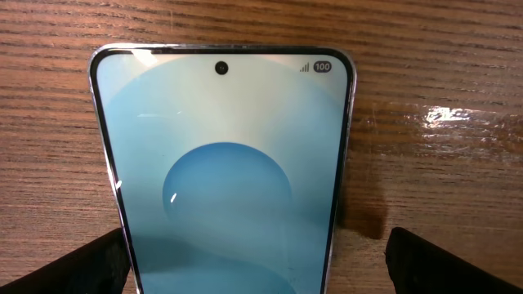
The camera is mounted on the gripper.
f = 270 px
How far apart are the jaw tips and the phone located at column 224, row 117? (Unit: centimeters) 4.9 centimeters in a straight line.
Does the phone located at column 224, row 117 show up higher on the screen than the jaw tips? Yes.
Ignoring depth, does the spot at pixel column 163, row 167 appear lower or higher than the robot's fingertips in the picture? The spot at pixel column 163, row 167 is higher in the picture.
